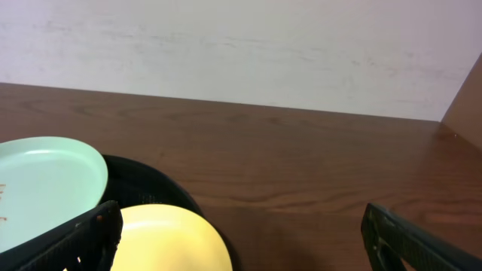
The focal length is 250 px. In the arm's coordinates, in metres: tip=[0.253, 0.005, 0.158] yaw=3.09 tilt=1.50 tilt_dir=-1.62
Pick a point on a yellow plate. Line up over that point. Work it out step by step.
Yellow plate: pixel (171, 241)
Where the gripper would land: below the picture
Error right in the picture ~ -0.063 m
Error up in the picture ~ 0.103 m
Picture right, in the arm's axes = (cos(yaw), sin(yaw)) = (cos(3.09), sin(3.09)) = (-0.999, 0.052)
Picture up, in the arm's axes = (-sin(yaw), cos(yaw)) = (-0.052, -0.999)
Move = error right * picture right + error up * picture up = -0.063 * (-0.999, 0.052) + 0.103 * (-0.052, -0.999) = (0.058, -0.106) m
Goal = tip + move = (0.253, 0.005) + (0.058, -0.106) = (0.311, -0.101) m
Length of the move = sqrt(0.058**2 + (-0.106)**2) = 0.121 m
Lined up before the move (within 0.02 m)? 0.121 >= 0.02, so no
